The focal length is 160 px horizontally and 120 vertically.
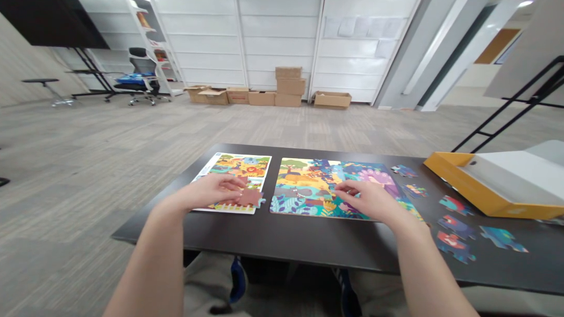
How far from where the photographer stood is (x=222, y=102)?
2.661 metres

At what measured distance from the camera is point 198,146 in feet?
5.321

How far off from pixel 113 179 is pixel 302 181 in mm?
1576

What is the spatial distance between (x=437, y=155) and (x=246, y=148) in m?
1.387

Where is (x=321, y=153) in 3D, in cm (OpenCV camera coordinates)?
(38.4, -6.4, 153.0)

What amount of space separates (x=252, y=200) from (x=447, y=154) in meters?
0.569

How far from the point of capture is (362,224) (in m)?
0.321

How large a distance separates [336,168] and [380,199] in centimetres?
19.9

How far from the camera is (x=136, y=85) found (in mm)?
2386

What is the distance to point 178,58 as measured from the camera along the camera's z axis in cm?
248.3

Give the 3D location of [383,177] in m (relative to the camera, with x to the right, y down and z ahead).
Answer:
(0.278, 0.068, 0.434)

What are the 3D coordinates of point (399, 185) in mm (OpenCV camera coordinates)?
(302, 90, 410)

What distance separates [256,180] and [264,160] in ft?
0.334

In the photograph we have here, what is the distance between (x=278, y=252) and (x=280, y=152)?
1.280 m

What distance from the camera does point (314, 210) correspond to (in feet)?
1.128

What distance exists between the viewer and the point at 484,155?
1.470ft

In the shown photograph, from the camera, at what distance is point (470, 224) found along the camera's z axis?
324 millimetres

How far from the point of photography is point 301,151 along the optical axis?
5.035 feet
